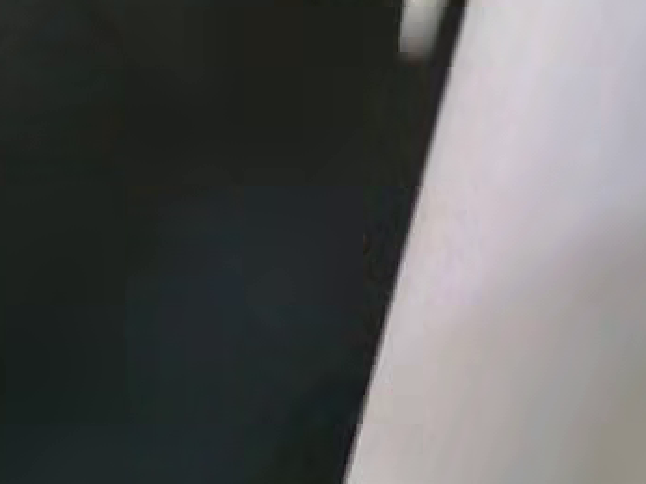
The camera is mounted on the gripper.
Operator: Under 8cm from the camera, the spot at pixel column 462, row 67?
Robot: Yes
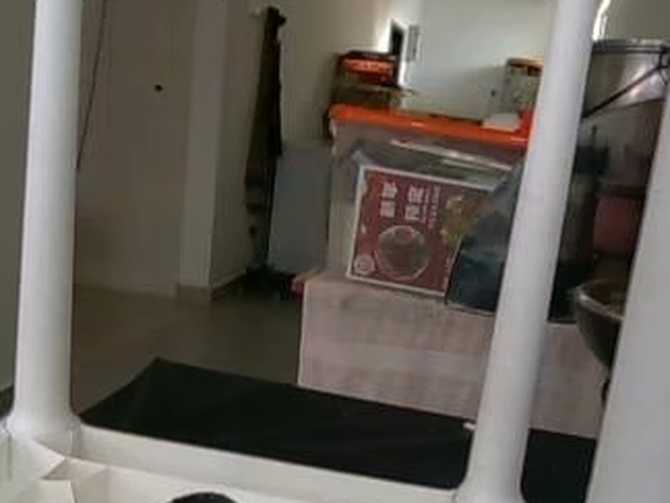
Operator: Under 40cm from the camera, the spot at pixel column 29, row 450?
Robot: No
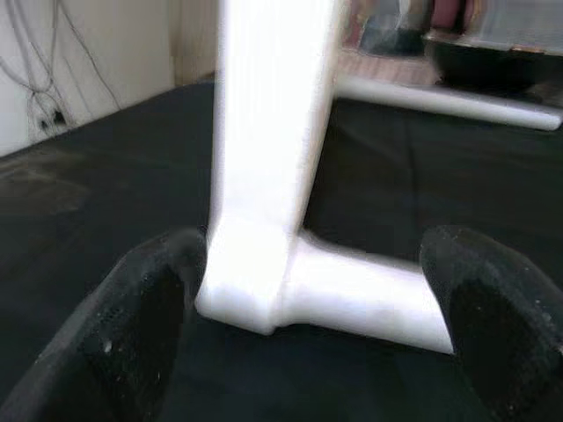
Operator: Under 3cm from the camera, the spot at pixel column 136, row 293?
Robot: No
